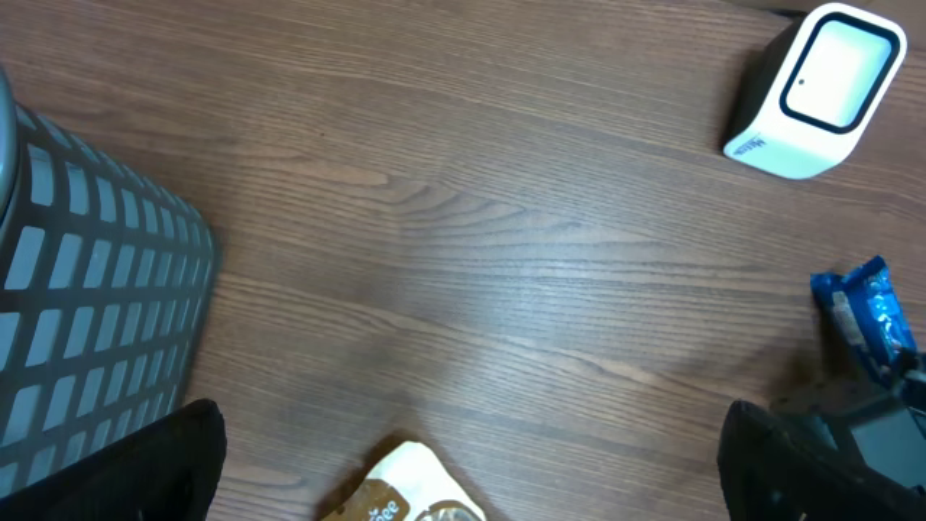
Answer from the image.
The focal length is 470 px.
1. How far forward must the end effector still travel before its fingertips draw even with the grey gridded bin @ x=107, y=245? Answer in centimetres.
About 15.0 cm
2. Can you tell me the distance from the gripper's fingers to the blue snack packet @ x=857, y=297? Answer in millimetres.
About 436 mm
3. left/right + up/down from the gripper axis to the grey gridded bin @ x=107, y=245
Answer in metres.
0.186 m left / 0.027 m down
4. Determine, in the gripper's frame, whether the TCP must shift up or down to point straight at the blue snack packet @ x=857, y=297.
Down
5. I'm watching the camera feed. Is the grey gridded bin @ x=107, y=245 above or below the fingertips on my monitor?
Above
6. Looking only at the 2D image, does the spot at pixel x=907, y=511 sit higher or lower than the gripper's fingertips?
Lower
